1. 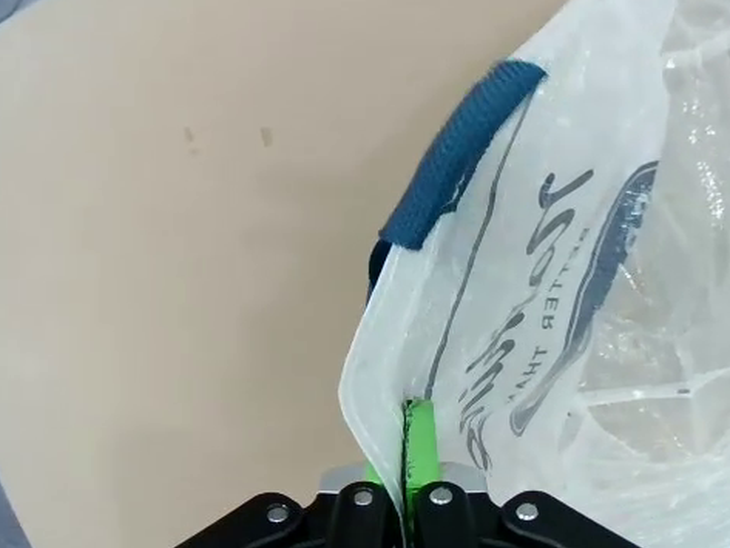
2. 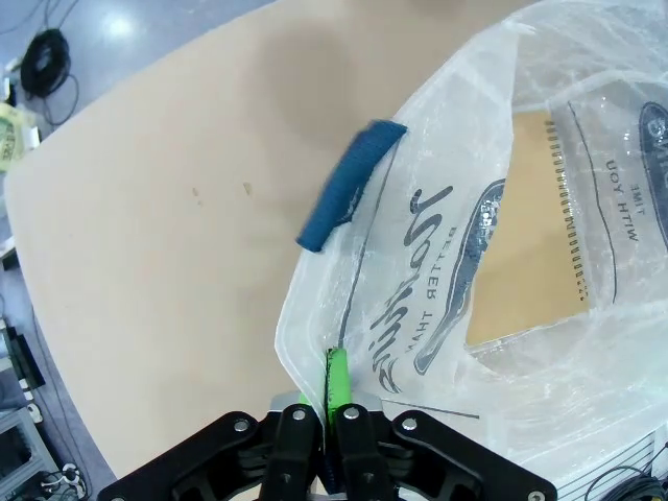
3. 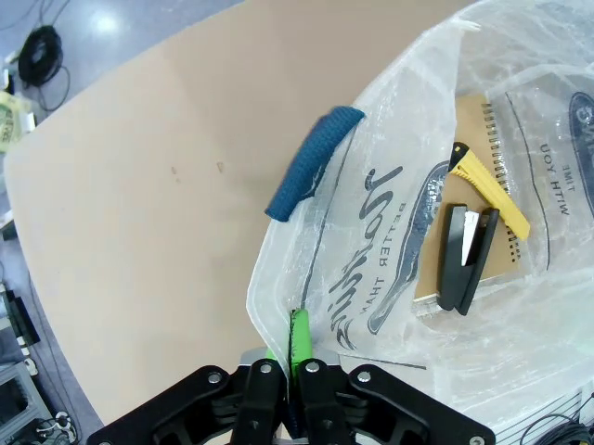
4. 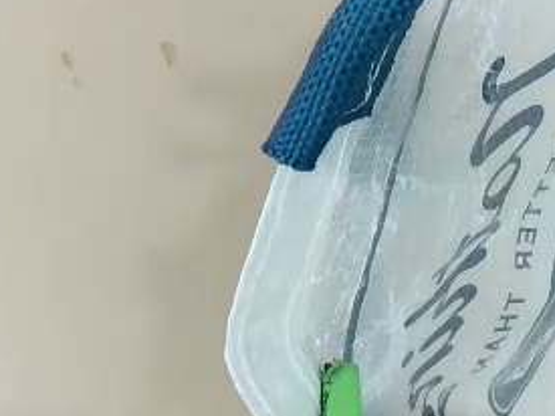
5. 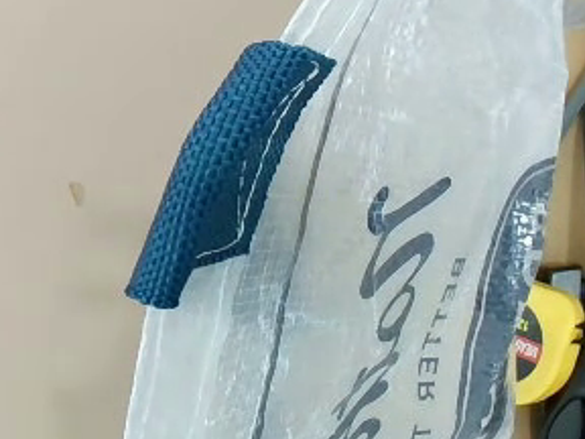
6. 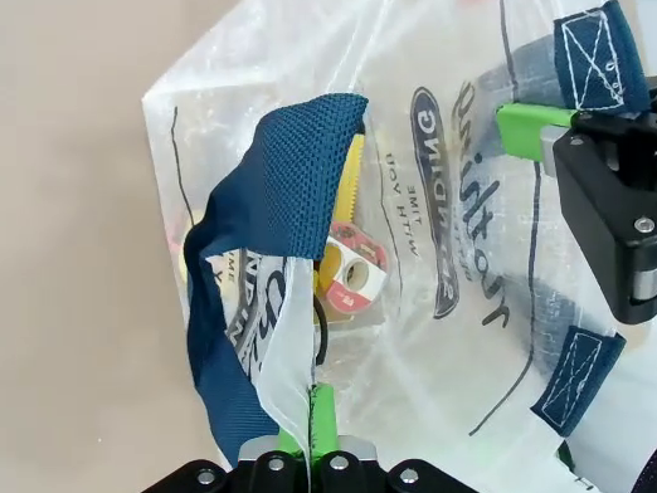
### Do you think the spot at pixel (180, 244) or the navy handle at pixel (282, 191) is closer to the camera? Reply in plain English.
The navy handle at pixel (282, 191) is closer.

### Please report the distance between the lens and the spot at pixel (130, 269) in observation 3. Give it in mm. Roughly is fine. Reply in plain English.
382 millimeters.

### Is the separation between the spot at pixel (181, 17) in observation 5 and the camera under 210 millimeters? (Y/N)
N.

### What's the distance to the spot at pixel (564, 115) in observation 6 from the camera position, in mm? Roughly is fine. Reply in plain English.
Approximately 150 millimeters.

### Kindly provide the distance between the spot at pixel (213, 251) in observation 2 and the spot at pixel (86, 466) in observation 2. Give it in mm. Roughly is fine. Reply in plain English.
1770 millimeters or so.

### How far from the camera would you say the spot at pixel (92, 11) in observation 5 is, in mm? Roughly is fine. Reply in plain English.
369 millimeters, roughly.

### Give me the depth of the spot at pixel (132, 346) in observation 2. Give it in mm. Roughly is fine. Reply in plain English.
Somewhere near 391 millimeters.

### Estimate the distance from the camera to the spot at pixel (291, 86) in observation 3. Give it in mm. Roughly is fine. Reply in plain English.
It's 351 millimeters away.

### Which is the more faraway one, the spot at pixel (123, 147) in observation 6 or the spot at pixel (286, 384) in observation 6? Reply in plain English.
The spot at pixel (123, 147) in observation 6 sits farther back.

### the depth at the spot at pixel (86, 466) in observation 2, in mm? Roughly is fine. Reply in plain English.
1378 millimeters, roughly.

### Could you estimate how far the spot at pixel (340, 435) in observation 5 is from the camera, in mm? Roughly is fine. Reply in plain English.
Close to 150 millimeters.

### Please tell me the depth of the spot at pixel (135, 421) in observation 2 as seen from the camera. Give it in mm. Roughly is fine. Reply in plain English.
I'd estimate 403 millimeters.

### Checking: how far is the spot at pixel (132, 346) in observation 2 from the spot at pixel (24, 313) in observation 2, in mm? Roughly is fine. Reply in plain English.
Best guess: 1454 millimeters.

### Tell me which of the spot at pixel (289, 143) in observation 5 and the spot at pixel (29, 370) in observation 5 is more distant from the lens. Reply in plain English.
Farther: the spot at pixel (29, 370) in observation 5

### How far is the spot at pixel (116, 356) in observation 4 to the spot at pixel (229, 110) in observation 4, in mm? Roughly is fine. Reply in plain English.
Around 148 millimeters, point to point.

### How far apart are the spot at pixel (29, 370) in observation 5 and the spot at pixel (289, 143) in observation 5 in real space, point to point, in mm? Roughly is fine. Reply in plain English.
I'd say 283 millimeters.

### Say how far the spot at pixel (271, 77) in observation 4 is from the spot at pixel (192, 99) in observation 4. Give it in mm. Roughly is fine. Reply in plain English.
42 millimeters or so.

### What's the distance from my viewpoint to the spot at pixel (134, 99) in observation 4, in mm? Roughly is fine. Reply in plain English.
Around 374 millimeters.

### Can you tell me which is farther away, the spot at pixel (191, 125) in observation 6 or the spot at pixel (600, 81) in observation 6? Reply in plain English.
The spot at pixel (191, 125) in observation 6 is further.

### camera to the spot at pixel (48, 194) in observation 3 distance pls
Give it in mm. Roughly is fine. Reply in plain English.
Close to 377 millimeters.

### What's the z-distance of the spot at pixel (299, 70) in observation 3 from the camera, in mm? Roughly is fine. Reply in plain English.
Roughly 349 millimeters.

